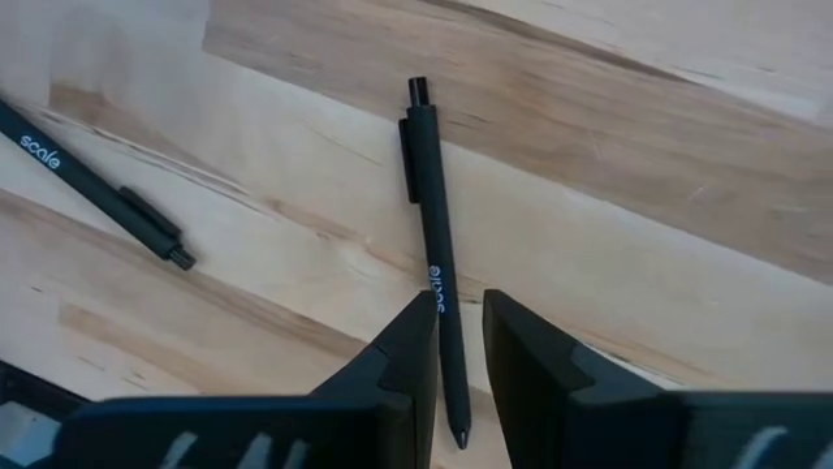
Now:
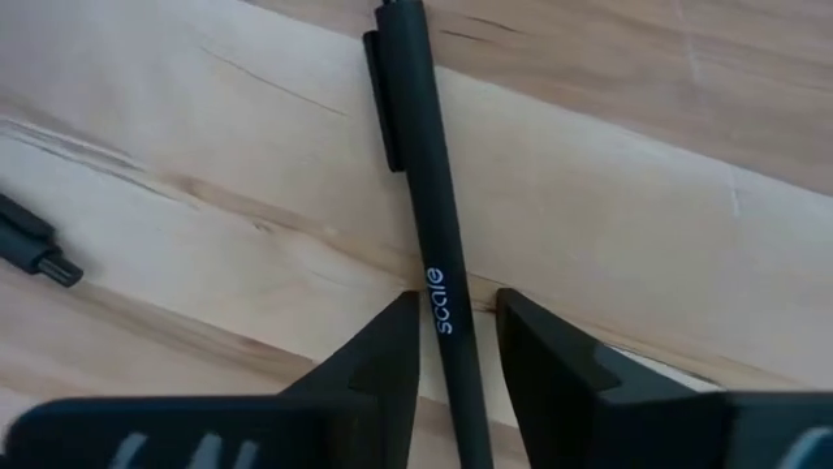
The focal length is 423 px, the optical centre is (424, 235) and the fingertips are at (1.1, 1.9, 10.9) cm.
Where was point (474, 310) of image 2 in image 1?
[460, 300]
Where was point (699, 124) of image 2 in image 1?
[602, 183]
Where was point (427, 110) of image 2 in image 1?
[435, 166]
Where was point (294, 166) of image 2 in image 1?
[348, 196]
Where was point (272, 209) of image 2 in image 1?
[330, 224]
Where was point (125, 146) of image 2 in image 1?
[239, 178]
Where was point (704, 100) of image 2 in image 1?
[604, 169]
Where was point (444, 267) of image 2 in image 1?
[441, 265]
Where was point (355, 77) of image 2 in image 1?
[392, 144]
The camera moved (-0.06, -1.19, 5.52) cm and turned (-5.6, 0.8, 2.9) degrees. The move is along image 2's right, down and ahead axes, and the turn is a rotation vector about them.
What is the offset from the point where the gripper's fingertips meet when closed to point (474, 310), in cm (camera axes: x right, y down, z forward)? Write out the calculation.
Same point in image 1: (460, 300)
Lens distortion: small
Corrected for the turn = (460, 300) rotated by (5.6, -0.8, -2.9) degrees = (456, 256)
Shift in y = 256 - 310 = -54 px
Pixels from centre = 256 - 235 = 21 px
Depth = (focal length * move down - pixels from centre * move ahead) / shift = (423 * (-1.19) - 21 * 5.52) / (-54) = (-503.37 - 115.92) / (-54) = -619.29 / (-54) = 11.5 cm
Right of the camera = (x - centre x) * depth / focal length = (474 - 424) * 11.5 / 423 = 1.4 cm
Down from the camera = (y - centre y) * depth / focal length = (310 - 235) * 11.5 / 423 = 2.0 cm
From the fingertips = (right, down, depth) - fingertips = (1.4, 2.0, 11.5) - (1.1, 1.9, 10.9) = (0.3, 0.1, 0.6) cm
If I closed now, would that point be between the fingertips? yes
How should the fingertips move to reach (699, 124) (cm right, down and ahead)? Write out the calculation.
Same point in image 1: (602, 183)
Lens distortion: small
Corrected for the turn = (602, 183) rotated by (5.6, -0.8, -2.9) degrees = (594, 132)
Shift in x = 594 - 699 = -105 px
Pixels from centre = 594 - 424 = 170 px
Depth = (focal length * move right - pixels from centre * move ahead) / shift = (423 * (-0.06) - 170 * 5.52) / (-105) = (-25.38 - 938.4) / (-105) = -963.78 / (-105) = 9.2 cm
Right of the camera = (x - centre x) * depth / focal length = (699 - 424) * 9.2 / 423 = 6.0 cm
Down from the camera = (y - centre y) * depth / focal length = (124 - 235) * 9.2 / 423 = -2.4 cm
From the fingertips = (right, down, depth) - fingertips = (6.0, -2.4, 9.2) - (1.1, 1.9, 10.9) = (4.9, -4.3, -1.7) cm
If I closed now, would that point be between the fingertips? no
